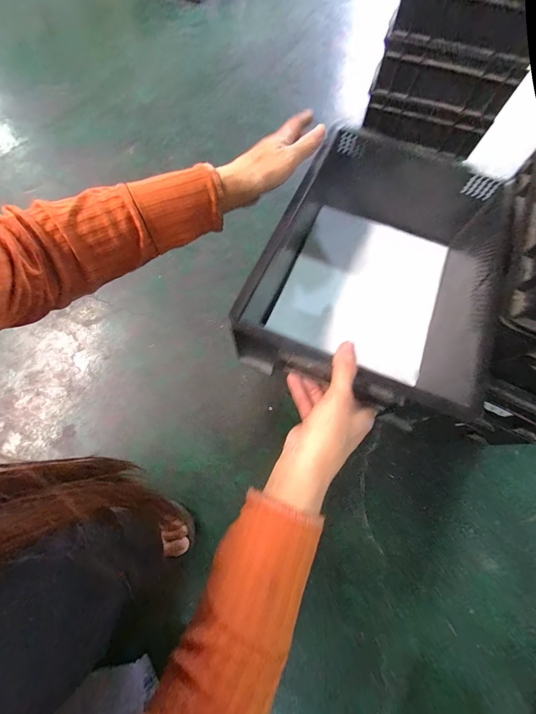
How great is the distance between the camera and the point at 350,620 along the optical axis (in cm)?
46.5

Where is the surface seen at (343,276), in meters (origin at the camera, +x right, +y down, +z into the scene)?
(0.113, -0.121, 0.434)

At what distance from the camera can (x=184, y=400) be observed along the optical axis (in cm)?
60.9

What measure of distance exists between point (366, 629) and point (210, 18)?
6.491 ft

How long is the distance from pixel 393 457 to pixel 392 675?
0.340 meters

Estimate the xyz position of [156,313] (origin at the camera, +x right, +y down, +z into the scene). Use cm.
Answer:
(-25.5, -9.9, 66.0)

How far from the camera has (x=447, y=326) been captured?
1.267ft

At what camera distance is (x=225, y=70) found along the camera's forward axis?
1018mm

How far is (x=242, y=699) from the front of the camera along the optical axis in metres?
0.174

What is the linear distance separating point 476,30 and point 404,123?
8.25 inches

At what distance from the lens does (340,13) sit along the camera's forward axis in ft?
3.818

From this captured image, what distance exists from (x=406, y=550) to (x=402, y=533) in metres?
0.025

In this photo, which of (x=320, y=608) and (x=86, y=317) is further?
(x=86, y=317)

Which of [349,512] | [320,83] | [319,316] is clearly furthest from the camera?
[320,83]

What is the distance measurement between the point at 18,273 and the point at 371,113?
1.031 meters

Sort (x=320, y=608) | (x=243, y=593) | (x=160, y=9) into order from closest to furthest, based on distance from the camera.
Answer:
(x=243, y=593)
(x=320, y=608)
(x=160, y=9)

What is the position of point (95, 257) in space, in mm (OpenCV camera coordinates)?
(-162, -94, 272)

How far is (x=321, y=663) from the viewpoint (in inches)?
17.81

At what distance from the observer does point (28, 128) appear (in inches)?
32.90

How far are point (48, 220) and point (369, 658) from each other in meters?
0.720

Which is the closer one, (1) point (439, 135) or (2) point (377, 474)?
(2) point (377, 474)

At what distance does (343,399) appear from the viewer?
234mm

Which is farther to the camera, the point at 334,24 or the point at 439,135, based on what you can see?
the point at 334,24
